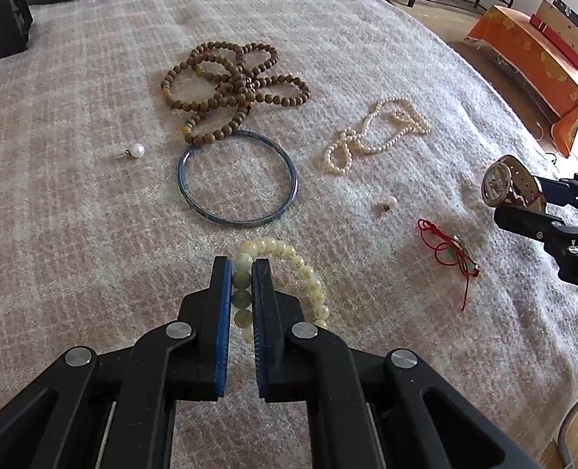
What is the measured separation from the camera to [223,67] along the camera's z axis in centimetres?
23.1

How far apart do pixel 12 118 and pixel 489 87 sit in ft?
1.75

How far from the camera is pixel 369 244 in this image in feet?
0.61

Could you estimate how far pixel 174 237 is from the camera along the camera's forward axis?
15.9cm

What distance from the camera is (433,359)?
0.16m

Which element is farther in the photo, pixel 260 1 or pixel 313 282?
pixel 260 1

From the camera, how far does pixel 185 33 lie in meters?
0.25

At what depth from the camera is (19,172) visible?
148 mm

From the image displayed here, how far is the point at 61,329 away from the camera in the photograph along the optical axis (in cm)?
12.2

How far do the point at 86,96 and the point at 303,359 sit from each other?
0.23 metres

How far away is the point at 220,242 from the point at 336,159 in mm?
99

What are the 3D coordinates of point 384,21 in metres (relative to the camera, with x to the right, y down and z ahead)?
(0.144, -0.283, 0.361)

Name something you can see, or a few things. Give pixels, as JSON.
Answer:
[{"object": "pale cream bead bracelet", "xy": [305, 274]}, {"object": "brown wooden bead string", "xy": [232, 86]}, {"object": "blue bangle", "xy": [237, 180]}, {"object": "red cord charm", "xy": [447, 252]}, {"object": "white pearl necklace", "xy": [373, 135]}]

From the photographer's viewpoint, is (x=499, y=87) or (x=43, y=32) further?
(x=499, y=87)

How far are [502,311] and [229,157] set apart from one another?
0.21 meters

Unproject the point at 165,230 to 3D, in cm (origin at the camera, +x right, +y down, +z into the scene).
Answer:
(-6.4, -0.1, 16.0)

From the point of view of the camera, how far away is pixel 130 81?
0.20 m
